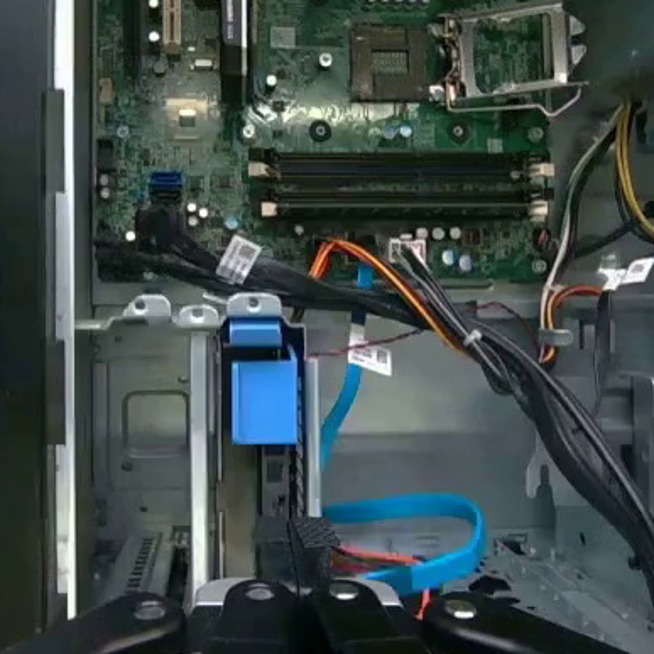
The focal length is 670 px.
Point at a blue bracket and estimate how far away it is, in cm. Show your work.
Location: (262, 384)
Opposite edges: (263, 320), (263, 443)
Span in the image = 443 - 320 = 123 px
True span ≈ 3.9 cm
Distance from the camera = focal length · true span / span in the image = 670 · 3.9 / 123 = 21.2 cm
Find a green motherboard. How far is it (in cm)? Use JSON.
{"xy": [311, 134], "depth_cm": 35.8}
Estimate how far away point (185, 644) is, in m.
0.11
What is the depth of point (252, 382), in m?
0.21
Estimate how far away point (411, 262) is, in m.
0.32
